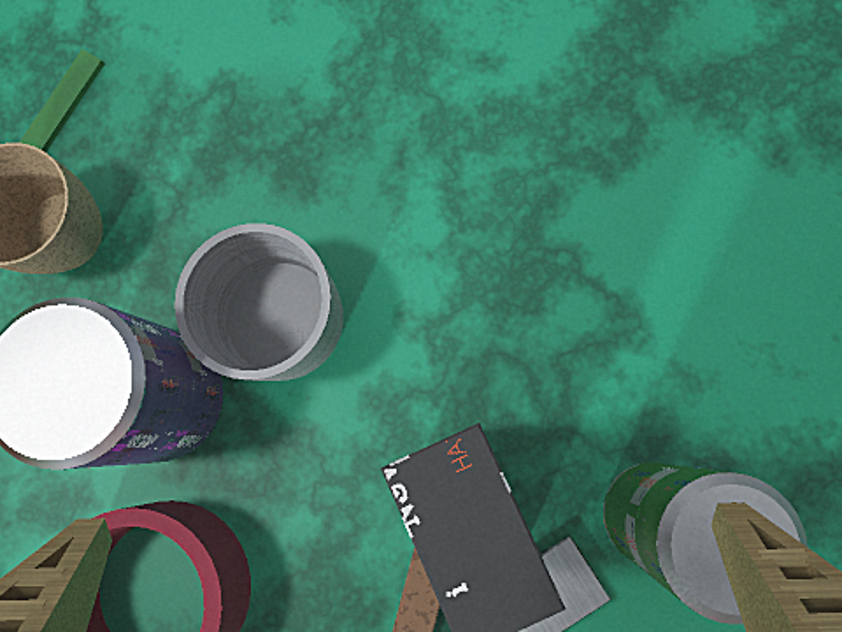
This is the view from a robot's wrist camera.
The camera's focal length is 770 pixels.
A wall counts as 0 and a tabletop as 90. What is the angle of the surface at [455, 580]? 90 deg.
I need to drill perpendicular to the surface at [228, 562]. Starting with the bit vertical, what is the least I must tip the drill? 90 deg.
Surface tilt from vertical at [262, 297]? 90 deg.
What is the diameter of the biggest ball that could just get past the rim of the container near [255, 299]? 70 mm.
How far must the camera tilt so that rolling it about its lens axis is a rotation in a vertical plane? 80 deg.
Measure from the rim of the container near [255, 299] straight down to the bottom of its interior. 55 mm.
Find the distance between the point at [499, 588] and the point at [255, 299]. 251 mm.
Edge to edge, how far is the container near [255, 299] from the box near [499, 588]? 72 mm.
